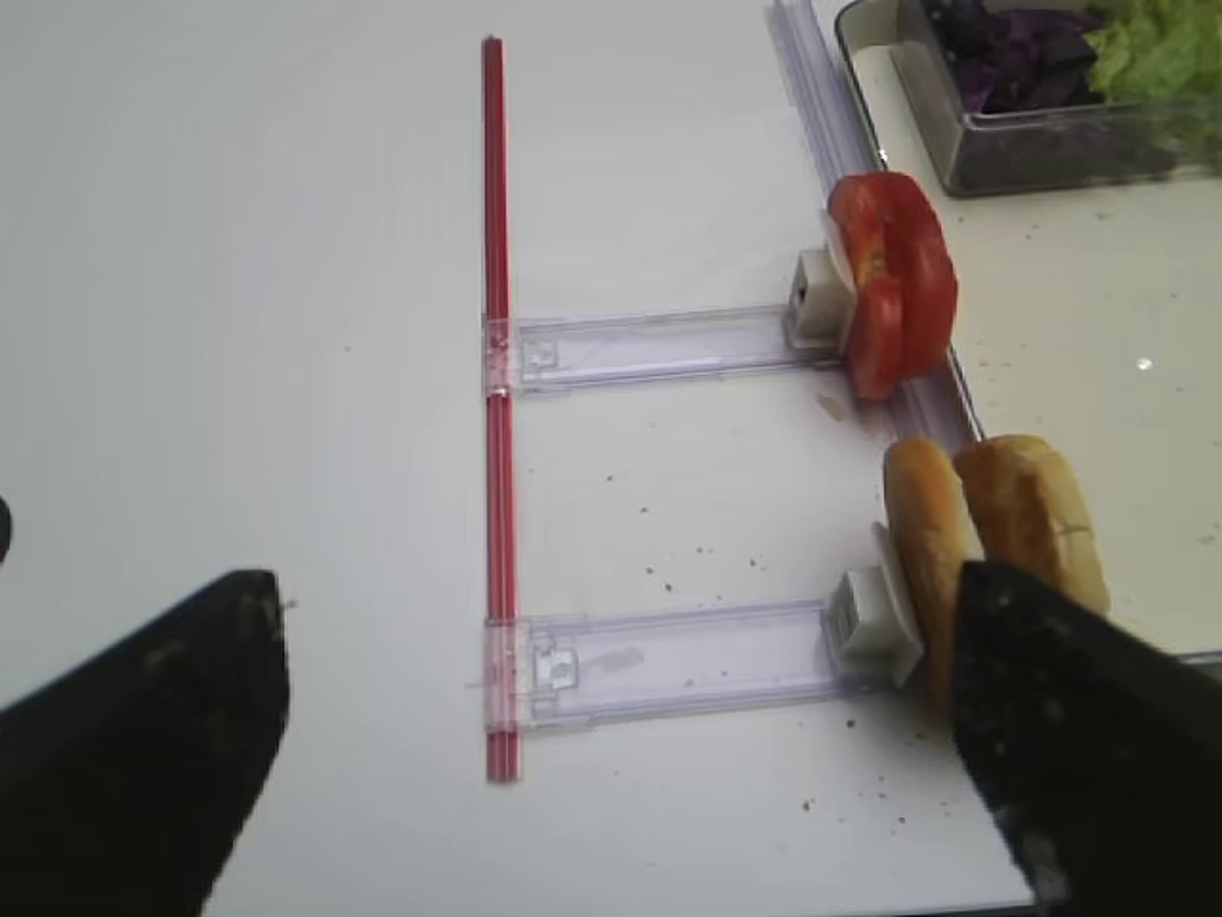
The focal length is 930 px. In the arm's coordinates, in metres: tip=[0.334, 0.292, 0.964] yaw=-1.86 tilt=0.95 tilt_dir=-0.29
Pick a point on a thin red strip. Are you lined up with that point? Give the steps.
Thin red strip: at (493, 383)
Where the gripper would land if lowered vertically: (616, 868)
Offset right in the picture ≈ -0.050 m
Offset up in the picture ≈ 0.189 m
Picture right, in the arm's axes = (cos(yaw), sin(yaw)) = (cos(-1.86), sin(-1.86)) = (-0.285, -0.958)
Picture up, in the arm's axes = (-sin(yaw), cos(yaw)) = (0.958, -0.285)
Move = offset right × picture right + offset up × picture up = -0.050 × (-0.285, -0.958) + 0.189 × (0.958, -0.285) = (0.195, -0.006) m
Target = tip + move = (0.334, 0.292) + (0.195, -0.006) = (0.529, 0.286) m
Distance to move = √(0.195² + (-0.006)²) = 0.195 m
Lined up (within 0.02 m)? 0.195 ≥ 0.02, so no
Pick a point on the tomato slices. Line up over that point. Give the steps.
Tomato slices: at (898, 277)
Where the gripper would land if lowered vertically: (616, 868)
Offset right in the picture ≈ 0.107 m
Offset up in the picture ≈ 0.190 m
Picture right, in the arm's axes = (cos(yaw), sin(yaw)) = (cos(-1.86), sin(-1.86)) = (-0.285, -0.958)
Picture up, in the arm's axes = (-sin(yaw), cos(yaw)) = (0.958, -0.285)
Move = offset right × picture right + offset up × picture up = 0.107 × (-0.285, -0.958) + 0.190 × (0.958, -0.285) = (0.152, -0.157) m
Target = tip + move = (0.334, 0.292) + (0.152, -0.157) = (0.486, 0.135) m
Distance to move = √(0.152² + (-0.157)²) = 0.219 m
Already lined up (within 0.02 m)? 0.219 ≥ 0.02, so no
